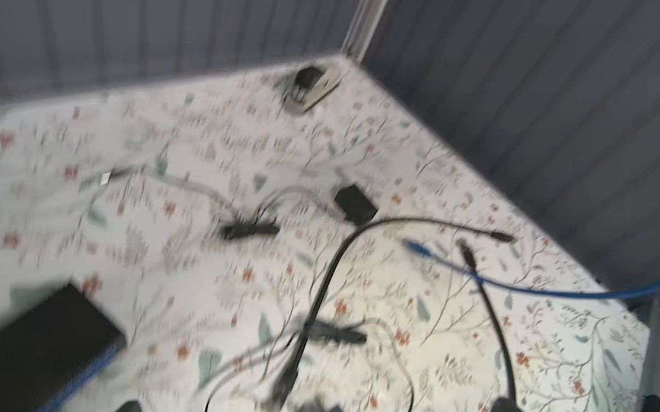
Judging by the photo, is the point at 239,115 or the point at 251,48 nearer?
the point at 239,115

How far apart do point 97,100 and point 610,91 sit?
742mm

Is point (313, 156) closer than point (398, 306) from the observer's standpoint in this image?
No

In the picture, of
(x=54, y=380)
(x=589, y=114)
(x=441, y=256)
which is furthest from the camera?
(x=589, y=114)

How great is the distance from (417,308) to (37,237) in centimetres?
40.2

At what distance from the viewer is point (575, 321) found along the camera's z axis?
1.739 ft

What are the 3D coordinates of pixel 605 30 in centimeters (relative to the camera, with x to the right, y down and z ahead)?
(41.0, -24.4, 56.9)

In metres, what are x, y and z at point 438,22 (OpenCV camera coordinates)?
(0.210, -0.334, 0.729)

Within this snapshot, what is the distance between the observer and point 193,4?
526 millimetres

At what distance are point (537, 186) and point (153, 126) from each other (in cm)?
66.0

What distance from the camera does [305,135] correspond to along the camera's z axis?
575 mm

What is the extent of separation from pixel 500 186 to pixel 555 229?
120 millimetres

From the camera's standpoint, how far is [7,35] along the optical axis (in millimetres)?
395

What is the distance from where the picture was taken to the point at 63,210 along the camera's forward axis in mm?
355

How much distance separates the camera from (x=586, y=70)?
1.965ft

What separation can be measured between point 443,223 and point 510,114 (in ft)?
0.91

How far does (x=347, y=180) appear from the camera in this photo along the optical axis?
1.781ft

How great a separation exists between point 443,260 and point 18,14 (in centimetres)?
57.6

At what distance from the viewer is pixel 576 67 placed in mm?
607

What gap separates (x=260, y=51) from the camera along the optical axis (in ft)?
2.25

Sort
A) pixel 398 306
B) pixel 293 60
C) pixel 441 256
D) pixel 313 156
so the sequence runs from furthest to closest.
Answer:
pixel 293 60, pixel 313 156, pixel 441 256, pixel 398 306

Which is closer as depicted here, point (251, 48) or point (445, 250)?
point (445, 250)

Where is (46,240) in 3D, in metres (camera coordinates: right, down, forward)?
(-0.265, 0.030, 0.331)
